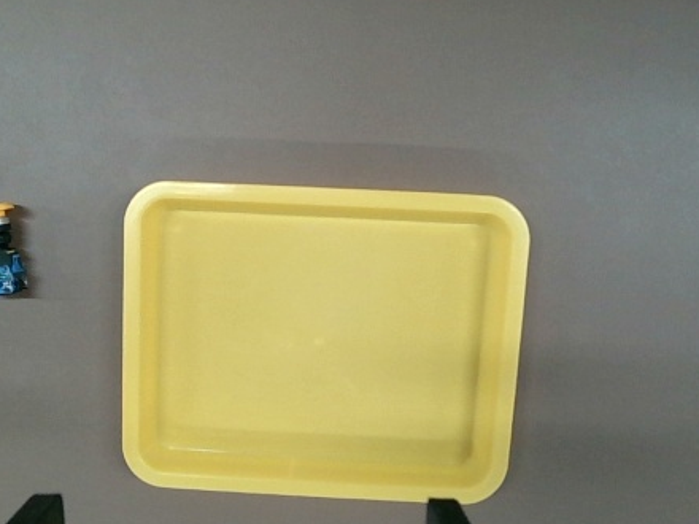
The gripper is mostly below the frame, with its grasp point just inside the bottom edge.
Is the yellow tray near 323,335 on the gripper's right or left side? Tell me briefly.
That's right.
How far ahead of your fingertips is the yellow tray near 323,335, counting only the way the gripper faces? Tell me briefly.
Around 38.0 cm forward.
